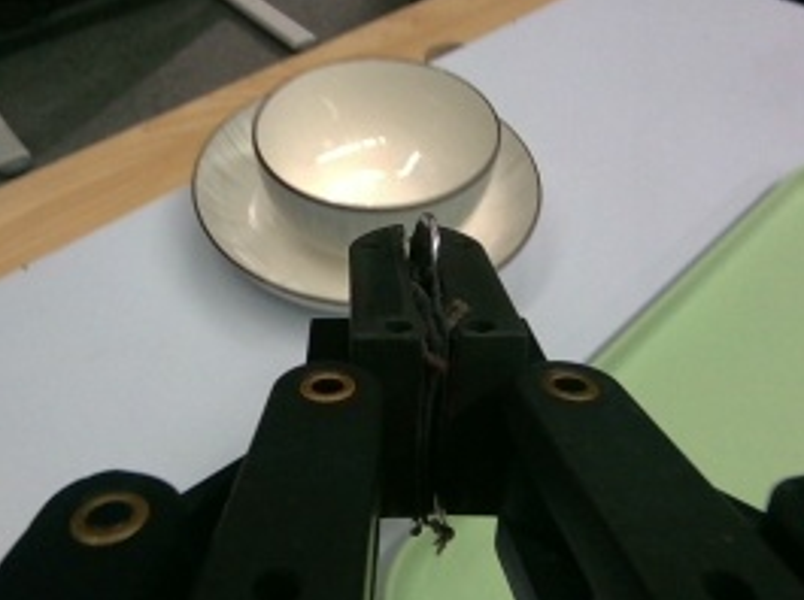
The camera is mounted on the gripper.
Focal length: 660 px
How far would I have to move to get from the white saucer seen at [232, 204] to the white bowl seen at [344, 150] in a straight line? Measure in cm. ~6.6 cm.
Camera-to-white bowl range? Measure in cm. ~34.9 cm.
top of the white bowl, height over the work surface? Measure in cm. ~7.3 cm.
